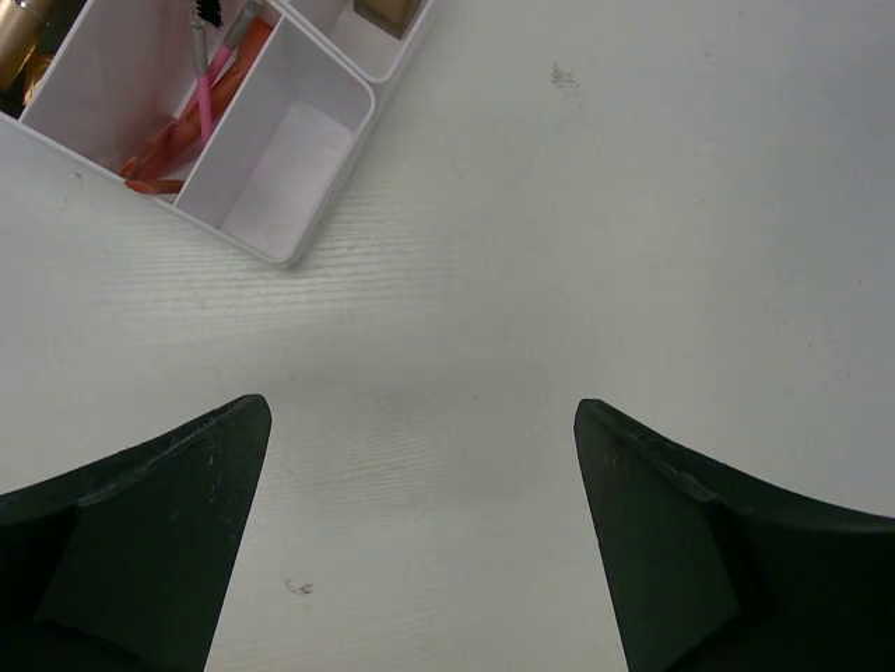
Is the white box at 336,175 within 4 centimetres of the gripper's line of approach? No
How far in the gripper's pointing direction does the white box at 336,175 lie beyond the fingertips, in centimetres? Approx. 14.9 centimetres.
